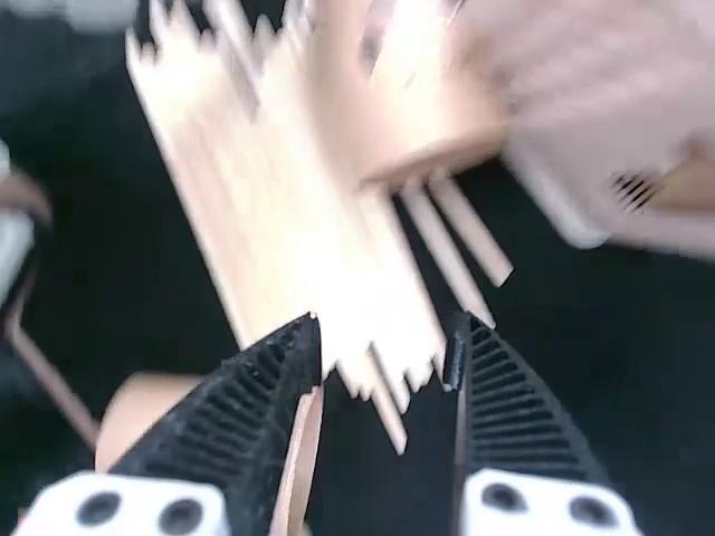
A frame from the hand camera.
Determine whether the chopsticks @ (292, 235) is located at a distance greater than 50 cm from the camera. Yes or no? no
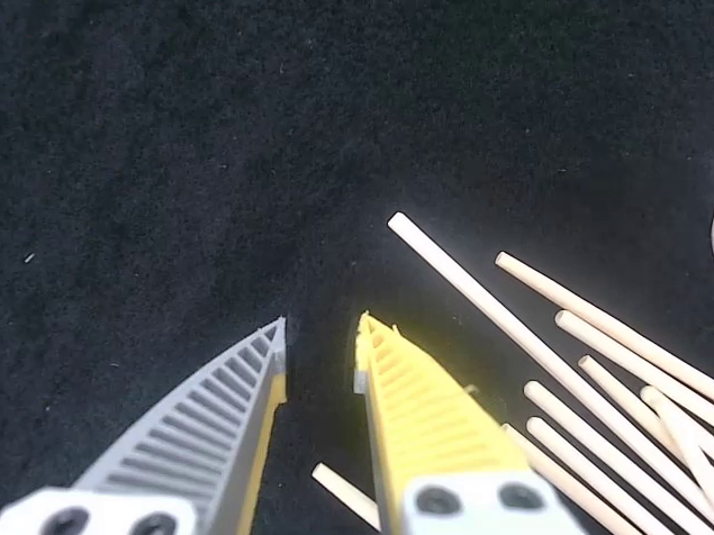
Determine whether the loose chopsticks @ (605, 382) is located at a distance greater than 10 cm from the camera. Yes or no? yes
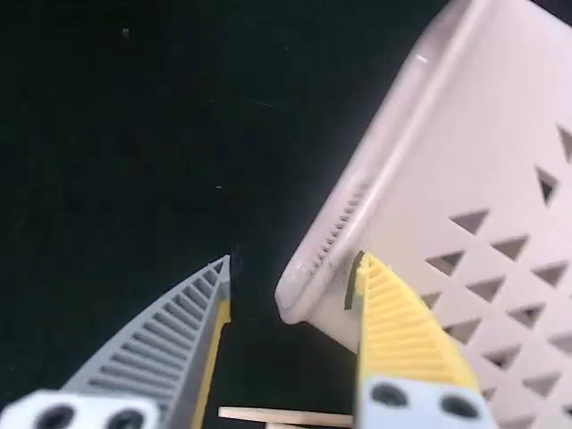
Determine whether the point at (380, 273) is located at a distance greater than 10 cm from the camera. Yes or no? yes
